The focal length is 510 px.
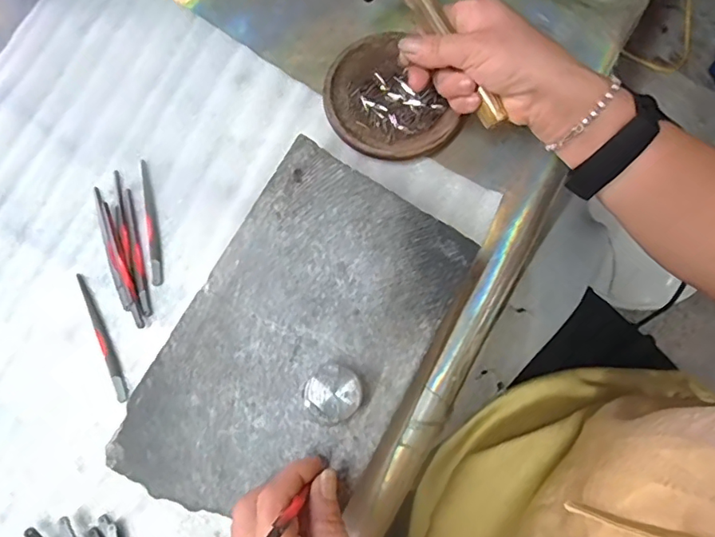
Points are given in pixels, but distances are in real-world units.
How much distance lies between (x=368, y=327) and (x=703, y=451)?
18.9cm

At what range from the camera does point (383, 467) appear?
0.370 meters

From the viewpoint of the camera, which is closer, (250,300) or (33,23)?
(250,300)

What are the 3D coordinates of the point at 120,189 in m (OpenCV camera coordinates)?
(-0.190, -0.063, 0.405)

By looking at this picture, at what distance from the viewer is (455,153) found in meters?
0.421

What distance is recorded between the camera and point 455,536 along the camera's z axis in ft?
1.263

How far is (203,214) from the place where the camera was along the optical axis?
0.405 metres

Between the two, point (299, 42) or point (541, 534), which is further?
point (299, 42)

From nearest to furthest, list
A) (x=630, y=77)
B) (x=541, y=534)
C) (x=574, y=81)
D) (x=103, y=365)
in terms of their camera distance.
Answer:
(x=541, y=534)
(x=574, y=81)
(x=103, y=365)
(x=630, y=77)

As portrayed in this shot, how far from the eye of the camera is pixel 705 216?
1.122ft

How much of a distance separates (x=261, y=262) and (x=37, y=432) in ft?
0.680

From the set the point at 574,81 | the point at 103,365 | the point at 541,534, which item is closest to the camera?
the point at 541,534

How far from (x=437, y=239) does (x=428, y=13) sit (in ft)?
0.559

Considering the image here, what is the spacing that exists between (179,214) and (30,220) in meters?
0.114

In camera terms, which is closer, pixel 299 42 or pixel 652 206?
pixel 652 206

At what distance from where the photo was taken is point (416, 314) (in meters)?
0.340

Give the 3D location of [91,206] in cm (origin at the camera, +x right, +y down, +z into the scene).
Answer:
(-21.1, -4.9, 40.0)

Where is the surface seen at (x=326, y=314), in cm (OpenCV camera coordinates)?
(-2.0, 3.1, 33.7)

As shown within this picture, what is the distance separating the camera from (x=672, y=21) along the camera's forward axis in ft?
3.615

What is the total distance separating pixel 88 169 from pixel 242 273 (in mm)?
177

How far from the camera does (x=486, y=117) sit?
387mm

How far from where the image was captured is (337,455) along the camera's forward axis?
32.0cm

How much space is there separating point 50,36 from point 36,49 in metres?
0.016
